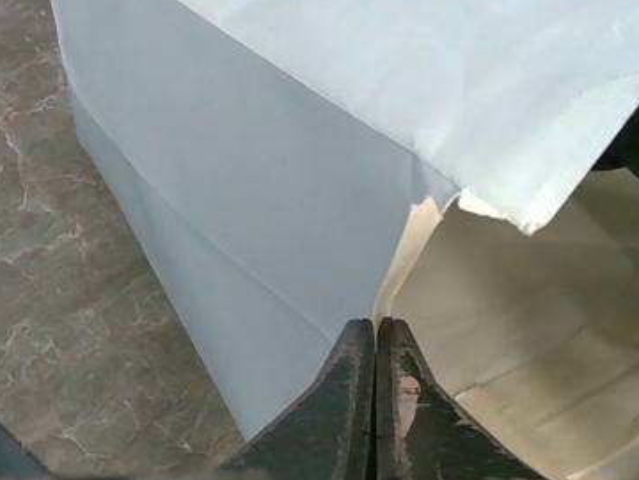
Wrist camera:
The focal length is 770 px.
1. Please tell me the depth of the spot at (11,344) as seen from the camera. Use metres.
about 0.328 m
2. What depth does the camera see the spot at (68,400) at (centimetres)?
about 32.7 cm
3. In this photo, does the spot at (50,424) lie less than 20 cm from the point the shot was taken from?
nope
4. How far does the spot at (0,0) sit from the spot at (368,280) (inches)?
about 11.9 in
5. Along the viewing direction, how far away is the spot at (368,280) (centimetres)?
about 14.2 cm
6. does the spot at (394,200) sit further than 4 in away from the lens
yep
